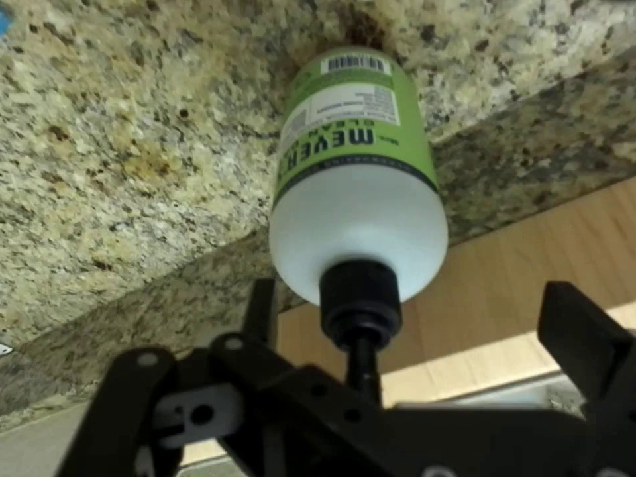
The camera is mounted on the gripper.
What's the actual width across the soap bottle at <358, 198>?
59 millimetres
